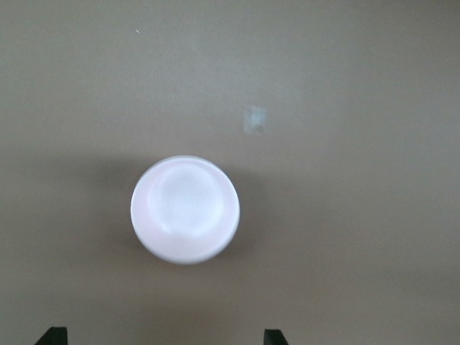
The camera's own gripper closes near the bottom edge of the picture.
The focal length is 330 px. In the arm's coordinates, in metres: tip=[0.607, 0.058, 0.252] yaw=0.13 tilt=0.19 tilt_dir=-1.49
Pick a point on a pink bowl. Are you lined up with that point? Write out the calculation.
Pink bowl: pixel (185, 208)
Going straight down, the gripper lands at: (181, 204)
Gap right in the picture ≈ 0.005 m
Gap up in the picture ≈ -0.006 m
Picture right, in the arm's axes = (cos(yaw), sin(yaw)) = (cos(0.13), sin(0.13)) = (0.992, 0.130)
Picture up, in the arm's axes = (-sin(yaw), cos(yaw)) = (-0.130, 0.992)
Move = gap right × picture right + gap up × picture up = 0.005 × (0.992, 0.130) + (-0.006) × (-0.130, 0.992) = (0.006, -0.005) m
New position = tip + move = (0.607, 0.058) + (0.006, -0.005) = (0.613, 0.053) m
Length of the move = √(0.006² + (-0.005)²) = 0.008 m
Lined up (within 0.02 m)? 0.008 < 0.02, so yes
